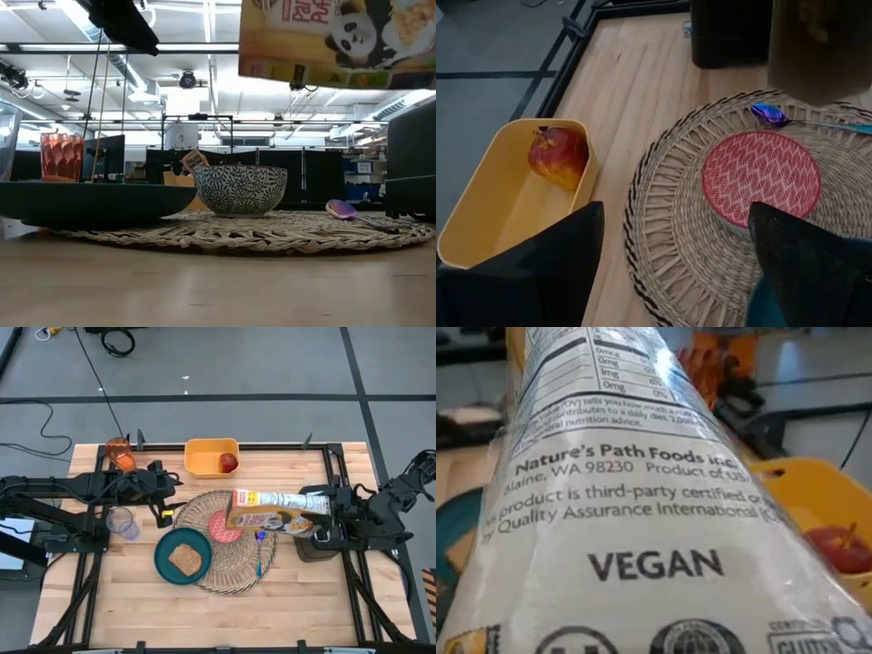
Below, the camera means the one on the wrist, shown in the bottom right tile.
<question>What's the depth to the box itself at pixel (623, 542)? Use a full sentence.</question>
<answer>From the lens, the box itself at pixel (623, 542) is about 2.6 in away.</answer>
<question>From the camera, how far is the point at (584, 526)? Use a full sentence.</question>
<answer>The estimated depth of the point at (584, 526) from the camera is 2.6 in.</answer>
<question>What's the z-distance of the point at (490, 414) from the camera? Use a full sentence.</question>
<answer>The camera sees the point at (490, 414) at a depth of 32.0 in.</answer>
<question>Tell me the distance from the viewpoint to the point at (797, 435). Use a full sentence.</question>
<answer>In this image, the depth of the point at (797, 435) is roughly 105.5 in.</answer>
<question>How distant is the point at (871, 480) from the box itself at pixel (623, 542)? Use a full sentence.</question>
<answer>The box itself at pixel (623, 542) and the point at (871, 480) sit about 99.7 in from each other.</answer>
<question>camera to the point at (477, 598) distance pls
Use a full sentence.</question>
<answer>Along the camera's viewing axis, the point at (477, 598) is 2.4 in out.</answer>
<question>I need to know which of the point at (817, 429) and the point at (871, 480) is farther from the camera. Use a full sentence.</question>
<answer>Between the point at (817, 429) and the point at (871, 480), the one lying at greater depth is the point at (817, 429).</answer>
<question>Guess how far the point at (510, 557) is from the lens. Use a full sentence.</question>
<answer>The point at (510, 557) has a depth from the camera of 2.5 in.</answer>
